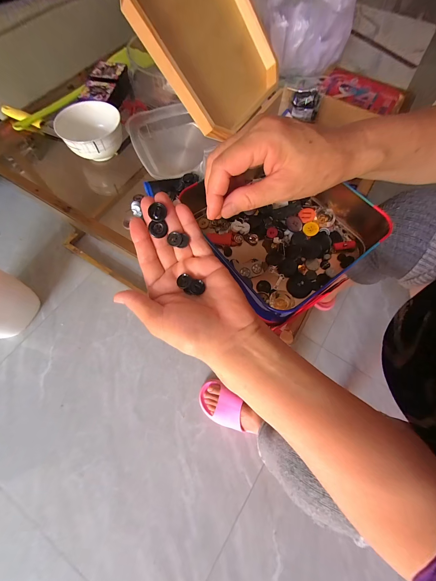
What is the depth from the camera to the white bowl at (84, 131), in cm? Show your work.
Edges: (53, 130), (122, 130)
True span across the line of sight ≈ 14.2 cm
Apparent span = 122 − 53 = 69 px
Focal length ≈ 230 px
Depth = focal length × true span ÷ apparent span = 230 × 14.2 ÷ 69 = 47.3 cm
